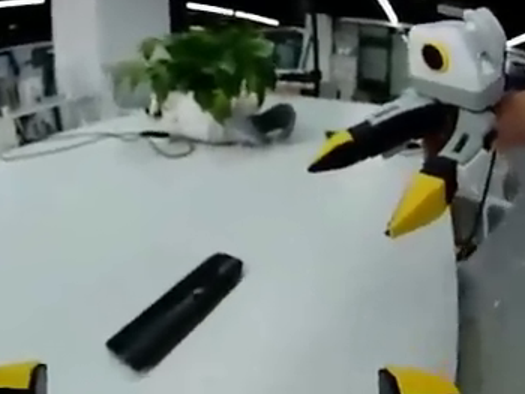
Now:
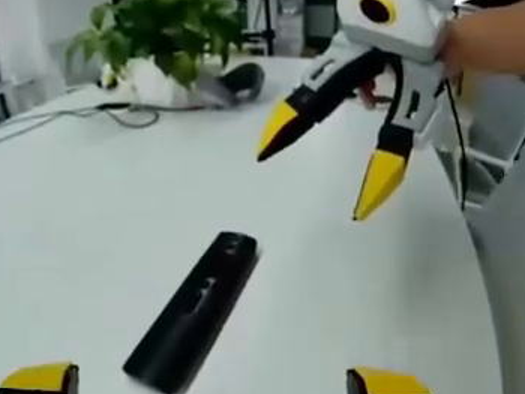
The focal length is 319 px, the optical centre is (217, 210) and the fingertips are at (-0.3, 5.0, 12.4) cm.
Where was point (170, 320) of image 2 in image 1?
[155, 314]
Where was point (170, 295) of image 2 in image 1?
[160, 296]
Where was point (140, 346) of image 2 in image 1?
[125, 329]
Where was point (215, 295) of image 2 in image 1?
[198, 301]
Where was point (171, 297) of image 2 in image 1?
[160, 297]
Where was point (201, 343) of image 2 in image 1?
[175, 336]
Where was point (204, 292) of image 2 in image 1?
[189, 298]
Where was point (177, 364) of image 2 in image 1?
[153, 348]
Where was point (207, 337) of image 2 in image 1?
[181, 332]
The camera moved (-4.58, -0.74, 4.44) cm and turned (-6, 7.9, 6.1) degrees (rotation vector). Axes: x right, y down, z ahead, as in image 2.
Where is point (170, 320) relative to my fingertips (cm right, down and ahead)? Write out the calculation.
Same point in image 1: (155, 314)
Lens distortion: small
With the camera's turn undone = (155, 314) rotated by (6, -7.9, -6.1) degrees = (120, 289)
Shift in x = 120 - 170 = -50 px
Pixels from centre = 120 - 217 = -97 px
Depth = (focal length * move right - pixels from centre * move ahead) / shift = (319 * (-4.58) - (-97) * 4.44) / (-50) = (-1461.02 - (-430.68)) / (-50) = -1030.34 / (-50) = 20.6 cm
Right of the camera ~ -3.2 cm
Down from the camera ~ 7.5 cm
From the fingertips = (right, down, depth) - fingertips = (-3.2, 7.5, 20.6) - (-0.3, 5.0, 12.4) = (-2.9, 2.5, 8.2) cm
Between the fingers? no
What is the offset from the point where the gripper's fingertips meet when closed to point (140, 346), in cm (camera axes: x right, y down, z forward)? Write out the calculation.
Same point in image 1: (125, 329)
Lens distortion: significant, but it mostly cancels in the depth
With the camera's turn undone = (125, 329) rotated by (6, -7.9, -6.1) degrees = (91, 308)
Shift in x = 91 - 140 = -49 px
Pixels from centre = 91 - 217 = -126 px
Depth = (focal length * move right - pixels from centre * move ahead) / shift = (319 * (-4.58) - (-126) * 4.44) / (-49) = (-1461.02 - (-559.44)) / (-49) = -901.58 / (-49) = 18.4 cm
Right of the camera ~ -4.9 cm
Down from the camera ~ 8.6 cm
From the fingertips = (right, down, depth) - fingertips = (-4.9, 8.6, 18.4) - (-0.3, 5.0, 12.4) = (-4.6, 3.6, 6.0) cm
Between the fingers? no
